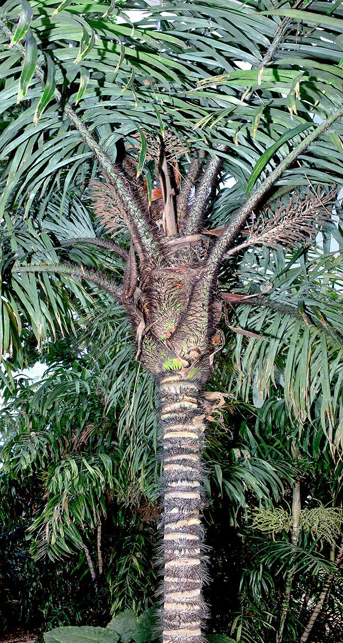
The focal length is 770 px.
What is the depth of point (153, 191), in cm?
462.4
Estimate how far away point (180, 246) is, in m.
4.351
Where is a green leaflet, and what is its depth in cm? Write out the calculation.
Pixel: (27, 65)
Edges: (18, 102), (30, 29)
Apparent size = √((30 - 18)² + (102 - 29)²) = 74 px
Real size ≈ 30.0 cm
Depth = focal length · real size / apparent size = 770 · 30.0 / 74 = 312.2 cm
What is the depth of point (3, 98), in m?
3.811
